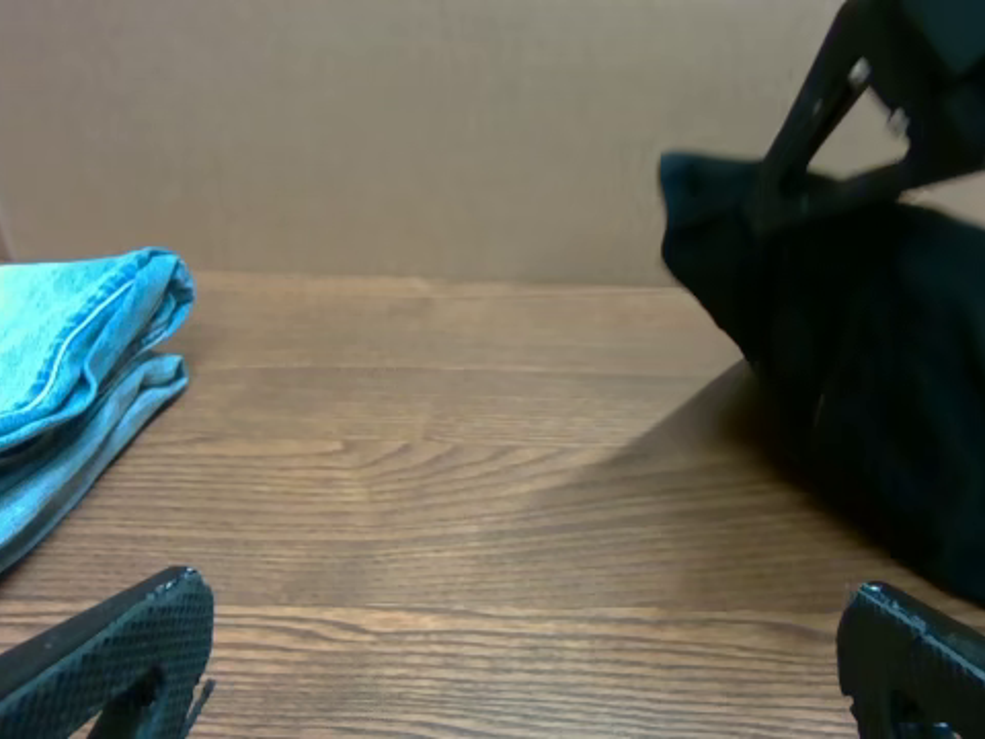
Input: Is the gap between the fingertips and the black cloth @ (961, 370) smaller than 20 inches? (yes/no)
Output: yes
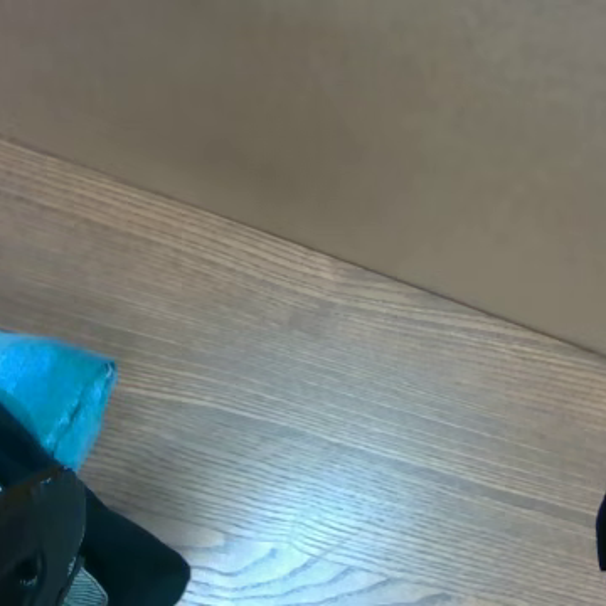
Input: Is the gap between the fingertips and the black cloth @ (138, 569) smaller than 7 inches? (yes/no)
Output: no
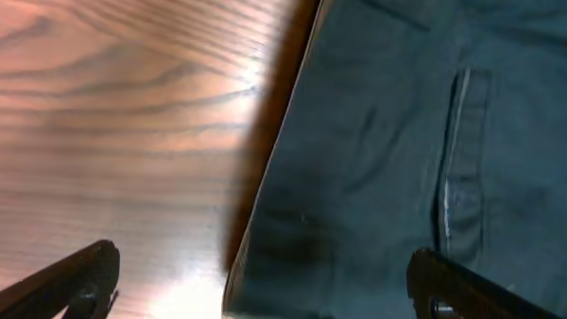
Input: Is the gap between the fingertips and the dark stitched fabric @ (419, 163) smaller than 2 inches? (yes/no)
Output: no
